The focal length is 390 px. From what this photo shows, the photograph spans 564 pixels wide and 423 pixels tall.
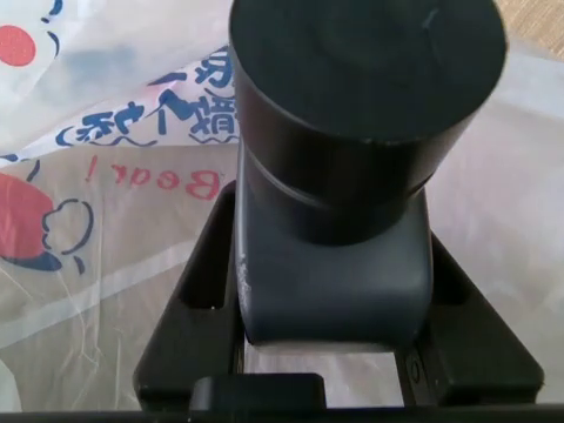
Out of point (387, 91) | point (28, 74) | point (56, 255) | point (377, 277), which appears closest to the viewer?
point (387, 91)

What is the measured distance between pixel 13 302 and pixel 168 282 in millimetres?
63

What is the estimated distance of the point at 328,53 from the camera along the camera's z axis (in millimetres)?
48

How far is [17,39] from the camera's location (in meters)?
0.11

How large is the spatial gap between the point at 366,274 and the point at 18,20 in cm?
11.9

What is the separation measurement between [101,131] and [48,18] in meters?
0.07

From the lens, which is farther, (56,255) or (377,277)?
(56,255)

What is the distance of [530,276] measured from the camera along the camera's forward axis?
165 mm

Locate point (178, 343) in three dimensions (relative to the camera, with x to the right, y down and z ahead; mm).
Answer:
(-21, 26, 76)

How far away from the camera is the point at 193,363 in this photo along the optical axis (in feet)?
0.24

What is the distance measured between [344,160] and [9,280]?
170 mm

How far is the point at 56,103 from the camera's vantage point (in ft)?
0.45

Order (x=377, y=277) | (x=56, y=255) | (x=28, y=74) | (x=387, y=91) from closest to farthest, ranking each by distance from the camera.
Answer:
(x=387, y=91) → (x=377, y=277) → (x=28, y=74) → (x=56, y=255)

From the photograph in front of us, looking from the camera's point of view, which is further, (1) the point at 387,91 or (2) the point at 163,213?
(2) the point at 163,213

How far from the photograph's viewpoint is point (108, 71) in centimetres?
14.2

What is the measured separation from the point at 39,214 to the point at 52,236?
0.01 m

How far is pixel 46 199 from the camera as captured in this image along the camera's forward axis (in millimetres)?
177

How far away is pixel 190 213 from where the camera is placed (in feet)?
0.61

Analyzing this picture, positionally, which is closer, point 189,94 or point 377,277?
point 377,277

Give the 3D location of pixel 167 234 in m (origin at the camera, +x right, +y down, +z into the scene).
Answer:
(-0.054, 0.011, 0.180)

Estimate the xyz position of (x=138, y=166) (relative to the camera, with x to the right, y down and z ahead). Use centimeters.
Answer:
(-7.2, -2.3, 19.0)

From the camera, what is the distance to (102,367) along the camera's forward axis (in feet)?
0.50

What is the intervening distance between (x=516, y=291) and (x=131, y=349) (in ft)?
0.54
